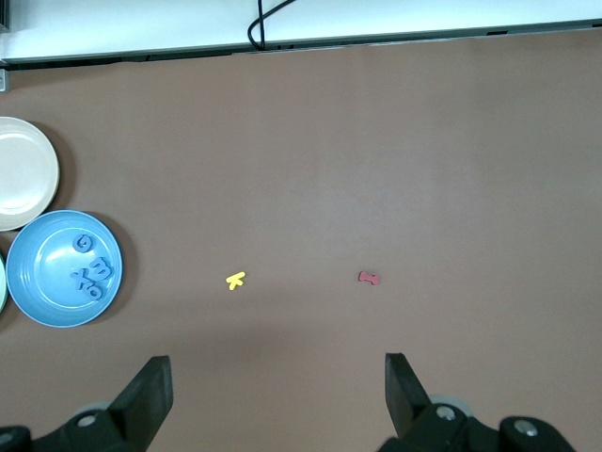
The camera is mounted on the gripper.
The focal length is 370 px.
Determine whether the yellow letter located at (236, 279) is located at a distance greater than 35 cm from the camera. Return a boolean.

True

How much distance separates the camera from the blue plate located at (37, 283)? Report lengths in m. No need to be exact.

Maybe 0.63 m.

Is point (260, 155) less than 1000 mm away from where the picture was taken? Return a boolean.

True

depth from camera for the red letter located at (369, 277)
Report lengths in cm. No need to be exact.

Roughly 62 cm from the viewpoint.

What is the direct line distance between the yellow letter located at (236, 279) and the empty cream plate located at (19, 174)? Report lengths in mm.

Approximately 431 mm.

